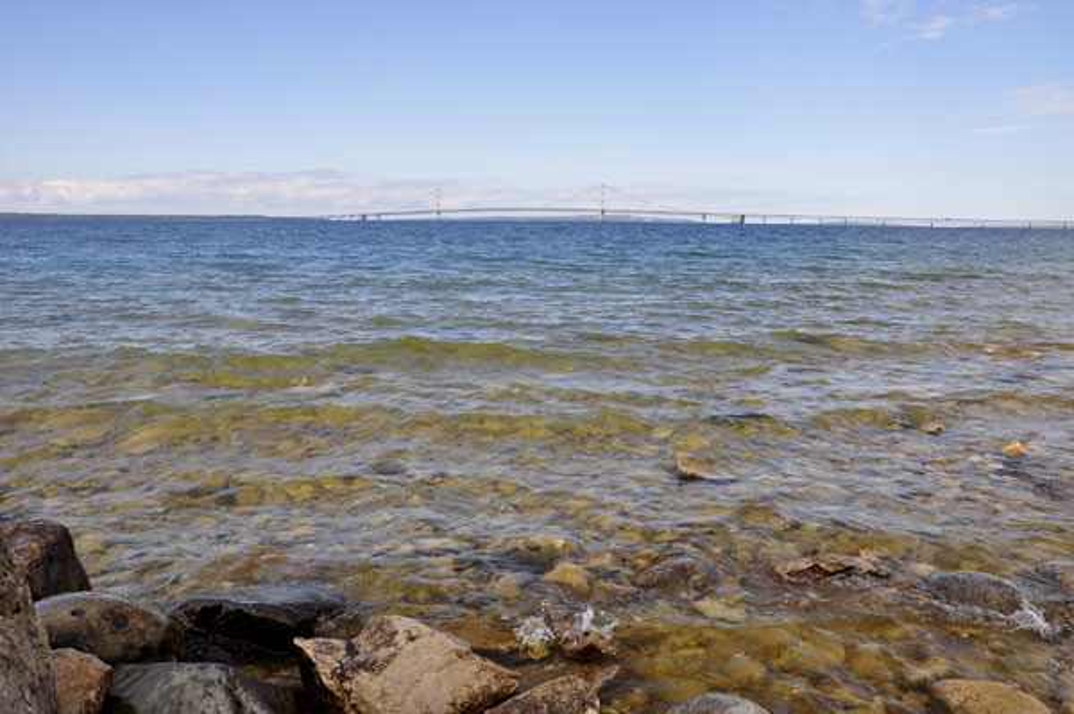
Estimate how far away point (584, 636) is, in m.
3.90
